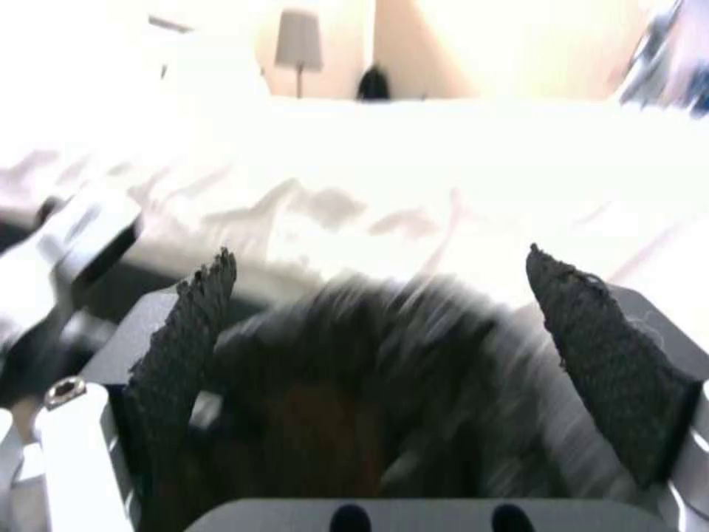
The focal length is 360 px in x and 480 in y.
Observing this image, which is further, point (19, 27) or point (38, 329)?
point (19, 27)

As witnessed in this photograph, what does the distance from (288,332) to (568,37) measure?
371.0 centimetres

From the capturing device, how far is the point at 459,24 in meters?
3.37

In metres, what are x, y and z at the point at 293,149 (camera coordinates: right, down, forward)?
(-0.078, -0.115, 0.475)

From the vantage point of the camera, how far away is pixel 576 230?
348 millimetres

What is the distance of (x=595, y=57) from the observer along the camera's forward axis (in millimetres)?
2984

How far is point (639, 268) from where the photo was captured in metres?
0.33

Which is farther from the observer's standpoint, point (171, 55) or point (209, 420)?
point (171, 55)

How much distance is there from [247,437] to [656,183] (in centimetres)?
38.4

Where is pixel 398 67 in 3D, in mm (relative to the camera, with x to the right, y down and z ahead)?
(468, -1515, 3650)

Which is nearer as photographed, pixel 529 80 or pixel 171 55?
pixel 171 55

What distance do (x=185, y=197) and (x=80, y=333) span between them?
1.314 ft

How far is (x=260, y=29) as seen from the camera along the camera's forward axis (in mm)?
2216

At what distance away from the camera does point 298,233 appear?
475 millimetres

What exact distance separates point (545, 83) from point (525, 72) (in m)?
0.19

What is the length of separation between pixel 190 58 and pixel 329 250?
1.57 metres

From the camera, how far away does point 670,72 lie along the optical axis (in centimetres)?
249.7

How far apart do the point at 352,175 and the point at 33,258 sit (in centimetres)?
30.9

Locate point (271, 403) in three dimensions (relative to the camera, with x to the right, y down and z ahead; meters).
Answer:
(-0.050, 0.064, 0.224)

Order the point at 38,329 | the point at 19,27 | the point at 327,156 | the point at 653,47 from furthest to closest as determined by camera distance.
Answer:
the point at 653,47, the point at 19,27, the point at 327,156, the point at 38,329

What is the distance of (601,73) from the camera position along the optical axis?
2982mm

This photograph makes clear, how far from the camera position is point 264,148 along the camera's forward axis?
492 millimetres

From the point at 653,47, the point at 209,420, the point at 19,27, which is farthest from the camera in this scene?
the point at 653,47
